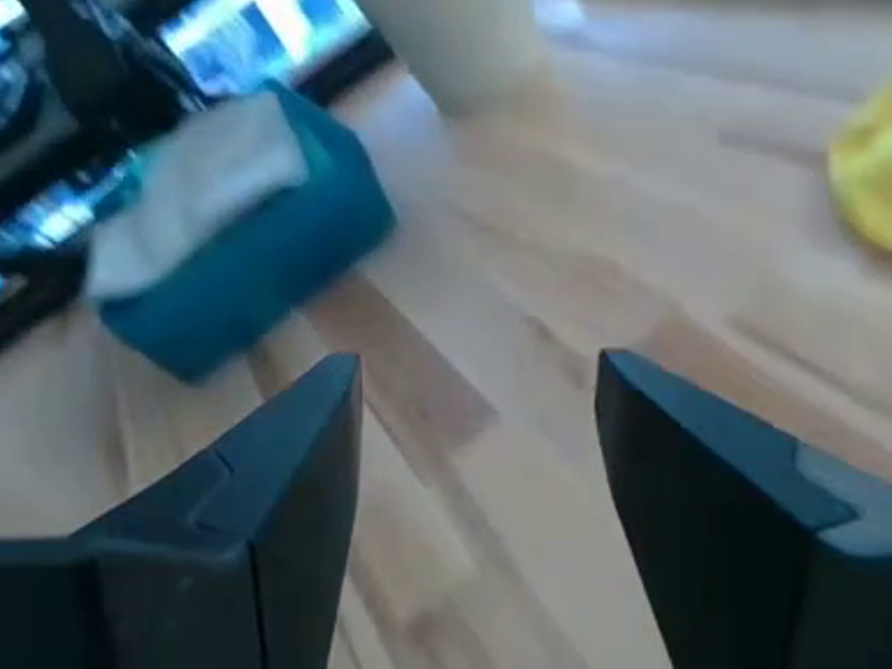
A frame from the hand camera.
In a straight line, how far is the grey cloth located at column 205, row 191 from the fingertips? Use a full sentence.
The straight-line distance between the gripper tips and the grey cloth located at column 205, row 191 is 40.2 cm.
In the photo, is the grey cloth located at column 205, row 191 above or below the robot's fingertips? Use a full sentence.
The grey cloth located at column 205, row 191 appears above the robot's fingertips in the photo.
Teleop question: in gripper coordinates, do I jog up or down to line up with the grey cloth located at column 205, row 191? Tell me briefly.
Move the gripper down.
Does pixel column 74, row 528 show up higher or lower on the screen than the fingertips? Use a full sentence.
In the photo, pixel column 74, row 528 appears lower than the fingertips.
